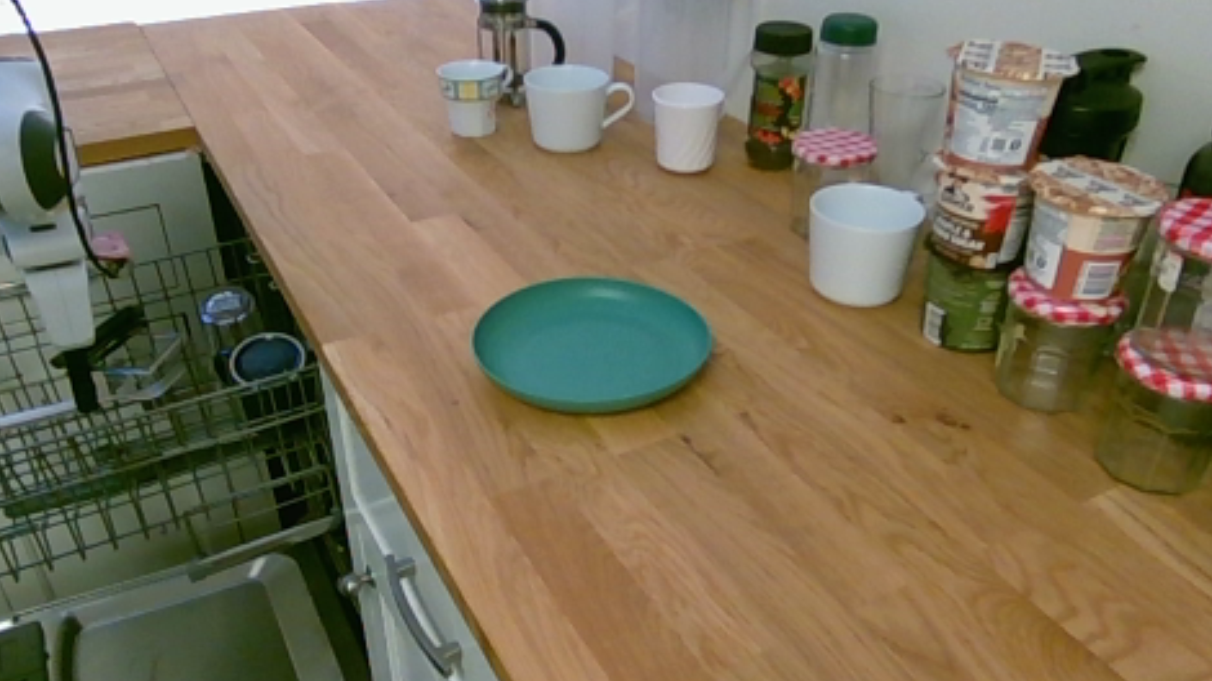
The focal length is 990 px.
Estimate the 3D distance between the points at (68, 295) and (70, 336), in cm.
3.9
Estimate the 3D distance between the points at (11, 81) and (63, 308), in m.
0.20
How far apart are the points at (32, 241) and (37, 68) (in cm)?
15.8
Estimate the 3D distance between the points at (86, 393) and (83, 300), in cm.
15.4
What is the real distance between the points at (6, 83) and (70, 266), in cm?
16.6
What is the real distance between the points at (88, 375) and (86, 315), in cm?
12.4
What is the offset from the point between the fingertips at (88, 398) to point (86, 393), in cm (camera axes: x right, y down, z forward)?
0.4, -0.6, -1.4
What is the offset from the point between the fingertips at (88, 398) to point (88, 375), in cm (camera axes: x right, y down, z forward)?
1.1, -2.5, -2.2
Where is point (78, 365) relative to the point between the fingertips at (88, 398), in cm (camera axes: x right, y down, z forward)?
0.6, -3.6, -3.3
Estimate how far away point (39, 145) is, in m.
0.84
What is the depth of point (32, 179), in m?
0.83
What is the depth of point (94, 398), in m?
1.04
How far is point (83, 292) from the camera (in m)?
0.92
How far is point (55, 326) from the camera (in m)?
0.92
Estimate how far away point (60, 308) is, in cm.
91.4
